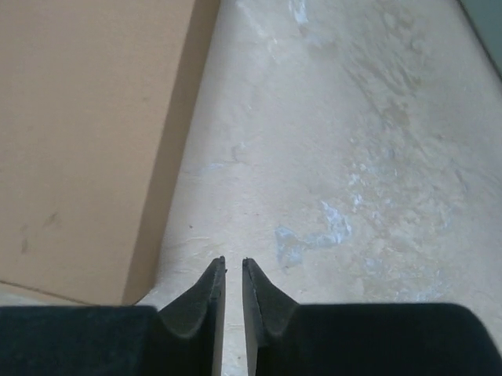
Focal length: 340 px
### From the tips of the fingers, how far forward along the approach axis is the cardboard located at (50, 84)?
9.2 centimeters

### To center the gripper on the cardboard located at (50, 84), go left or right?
left

